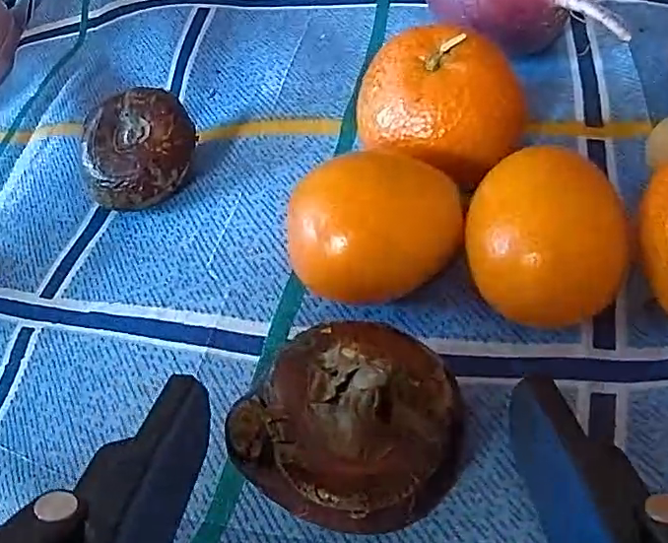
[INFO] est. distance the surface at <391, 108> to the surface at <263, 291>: 5.8 centimetres
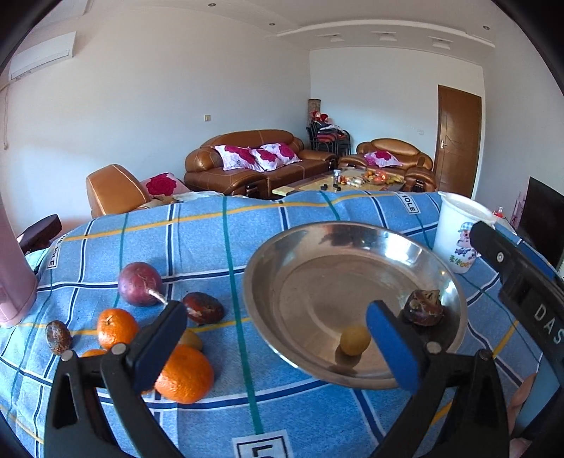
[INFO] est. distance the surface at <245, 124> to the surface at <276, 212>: 309.4 centimetres
